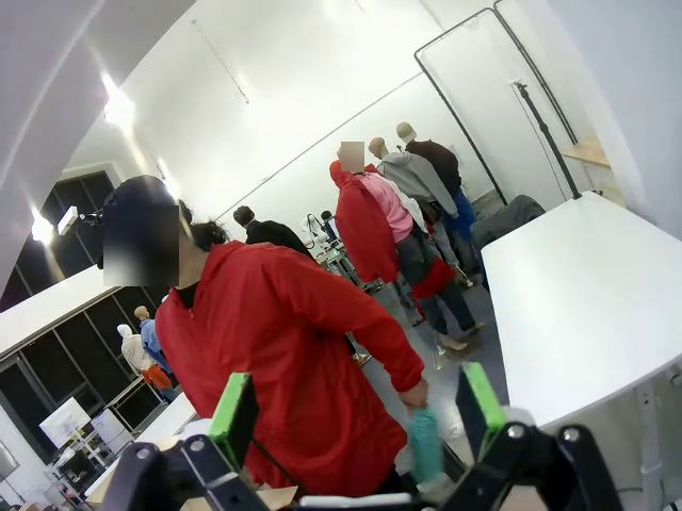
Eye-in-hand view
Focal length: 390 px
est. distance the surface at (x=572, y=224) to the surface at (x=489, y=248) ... 0.42 m
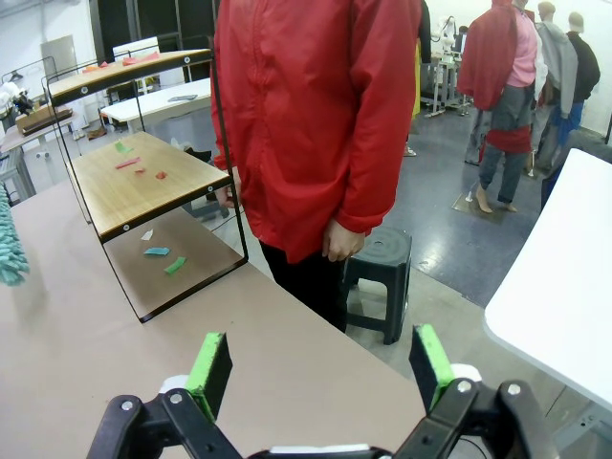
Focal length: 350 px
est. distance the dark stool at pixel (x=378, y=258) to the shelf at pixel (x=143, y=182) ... 0.92 m
